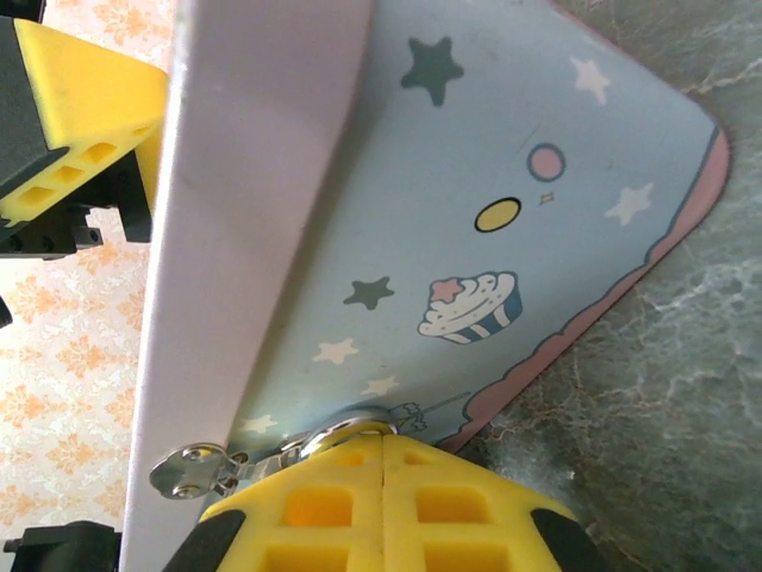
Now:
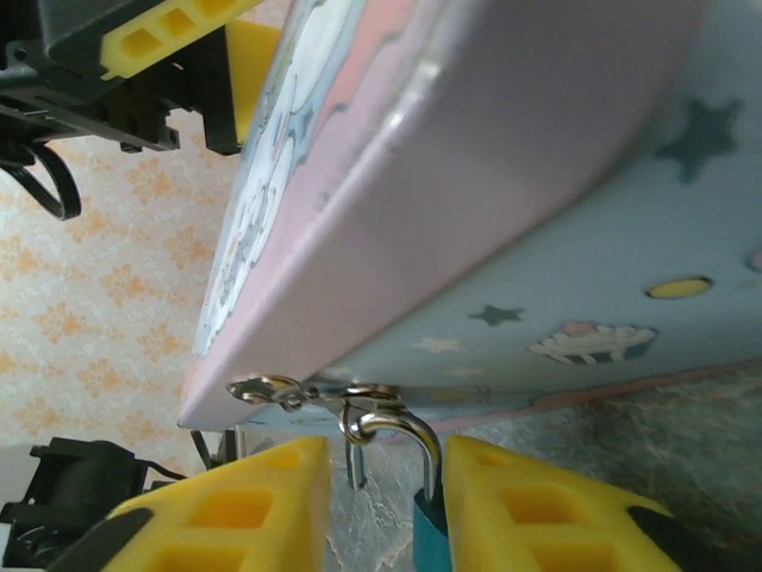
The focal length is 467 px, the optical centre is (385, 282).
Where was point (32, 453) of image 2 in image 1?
[6, 549]
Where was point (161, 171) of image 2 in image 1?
[104, 239]
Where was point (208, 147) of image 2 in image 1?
[132, 236]
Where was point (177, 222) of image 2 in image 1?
[129, 286]
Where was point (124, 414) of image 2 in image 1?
[103, 485]
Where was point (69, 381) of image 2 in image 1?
[40, 463]
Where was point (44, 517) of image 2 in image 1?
out of view
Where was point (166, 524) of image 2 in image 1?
on the gripper
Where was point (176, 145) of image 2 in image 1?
[102, 239]
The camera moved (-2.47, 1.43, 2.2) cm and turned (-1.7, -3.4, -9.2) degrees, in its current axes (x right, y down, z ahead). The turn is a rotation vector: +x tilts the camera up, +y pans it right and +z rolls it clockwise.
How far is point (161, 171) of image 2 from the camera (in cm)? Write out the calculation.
Match in image 1: (104, 239)
Lens distortion: small
With the camera's turn undone = (104, 239) rotated by (1.7, 3.4, 9.2) degrees = (150, 186)
Parallax in y = 186 - 171 = 15 px
Pixels from centre = 186 - 282 = -96 px
Depth = (focal length * move down - pixels from centre * move ahead) / parallax = (467 * 1.43 - (-96) * 2.2) / 15 = (667.81 - (-211.2)) / 15 = 879.01 / 15 = 58.6 cm
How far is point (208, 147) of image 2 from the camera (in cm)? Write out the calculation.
Match in image 1: (132, 236)
Lens distortion: small
With the camera's turn undone = (132, 236) rotated by (1.7, 3.4, 9.2) degrees = (177, 187)
Parallax in y = 187 - 147 = 40 px
Pixels from centre = 187 - 282 = -95 px
Depth = (focal length * move down - pixels from centre * move ahead) / parallax = (467 * 1.43 - (-95) * 2.2) / 40 = (667.81 - (-209)) / 40 = 876.81 / 40 = 21.9 cm
